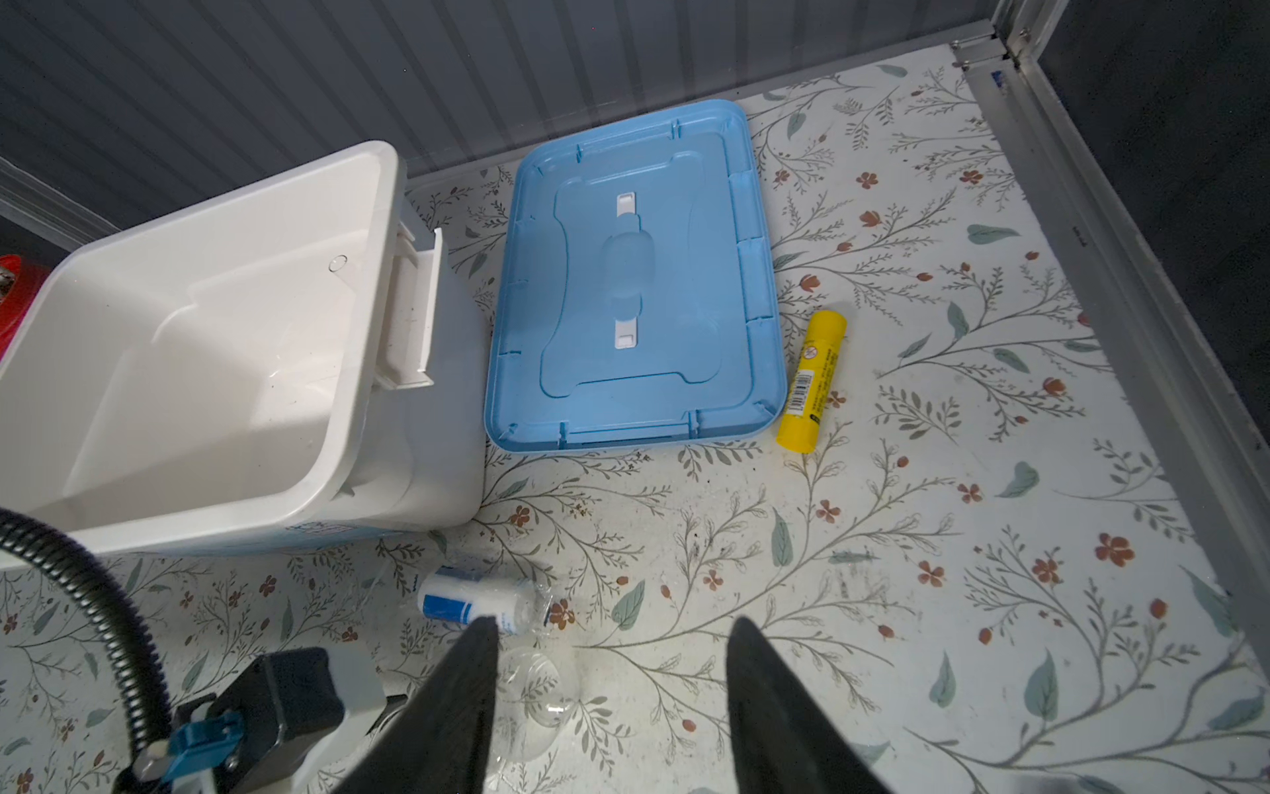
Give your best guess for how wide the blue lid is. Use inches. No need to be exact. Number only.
10

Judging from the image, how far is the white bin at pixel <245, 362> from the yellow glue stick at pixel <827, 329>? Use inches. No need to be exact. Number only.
22

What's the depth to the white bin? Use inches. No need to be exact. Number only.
19

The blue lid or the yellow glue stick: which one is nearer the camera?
yellow glue stick

